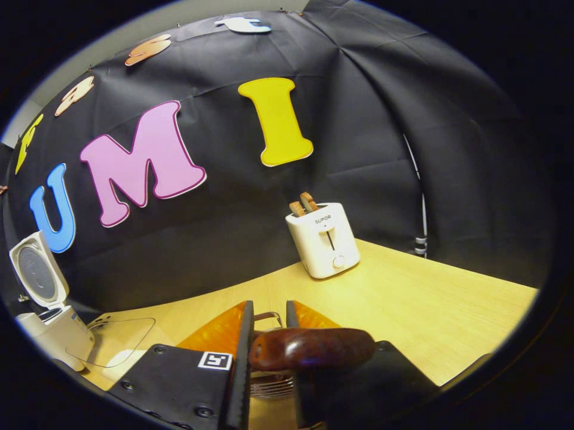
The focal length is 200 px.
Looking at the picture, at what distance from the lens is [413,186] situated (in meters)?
0.535

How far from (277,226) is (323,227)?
0.206m

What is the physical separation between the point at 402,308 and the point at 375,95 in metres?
0.703

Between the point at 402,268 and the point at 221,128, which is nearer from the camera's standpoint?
the point at 402,268

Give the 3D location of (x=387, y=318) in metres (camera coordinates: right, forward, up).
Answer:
(0.154, 0.213, -0.169)

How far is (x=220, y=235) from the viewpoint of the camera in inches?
20.30

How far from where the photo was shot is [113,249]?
0.396m

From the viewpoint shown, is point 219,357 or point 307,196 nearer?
point 219,357

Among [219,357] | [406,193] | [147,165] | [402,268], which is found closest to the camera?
[219,357]

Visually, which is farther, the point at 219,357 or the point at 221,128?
the point at 221,128

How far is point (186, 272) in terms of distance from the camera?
504 mm

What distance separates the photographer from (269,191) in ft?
1.752

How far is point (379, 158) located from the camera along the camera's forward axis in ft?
1.745

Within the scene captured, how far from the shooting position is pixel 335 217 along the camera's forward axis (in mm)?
400

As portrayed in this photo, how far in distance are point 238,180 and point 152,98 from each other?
424 millimetres

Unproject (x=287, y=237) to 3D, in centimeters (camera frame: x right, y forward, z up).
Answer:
(0.2, 59.1, -8.0)

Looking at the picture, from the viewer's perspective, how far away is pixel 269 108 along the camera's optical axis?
18.09 inches

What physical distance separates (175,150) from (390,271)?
0.611 metres

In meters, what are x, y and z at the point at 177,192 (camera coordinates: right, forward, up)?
(-0.285, 0.438, 0.070)

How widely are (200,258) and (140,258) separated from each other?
0.202m

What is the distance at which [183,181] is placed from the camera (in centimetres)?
43.8

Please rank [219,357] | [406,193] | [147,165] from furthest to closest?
[406,193], [147,165], [219,357]

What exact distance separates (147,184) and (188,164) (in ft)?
0.427
